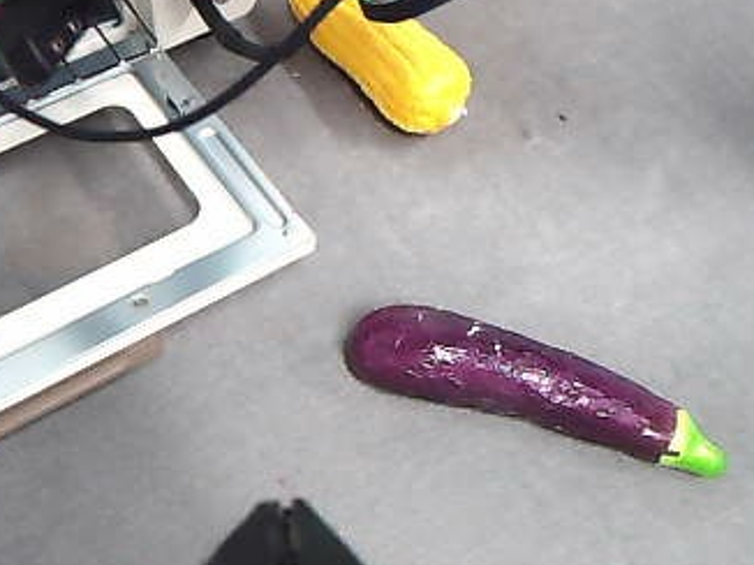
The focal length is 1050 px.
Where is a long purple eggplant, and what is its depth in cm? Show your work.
Pixel: (452, 357)
Edge pixels: (351, 332), (697, 427)
Size in pixels = sqrt((697 - 351)^2 + (427 - 332)^2) = 359 px
Physical size ≈ 15.6 cm
Depth = focal length * physical size / size in pixels = 1050 * 15.6 / 359 = 45.6 cm
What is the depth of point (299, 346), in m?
0.503
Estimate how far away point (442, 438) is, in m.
0.479
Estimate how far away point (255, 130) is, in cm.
56.9
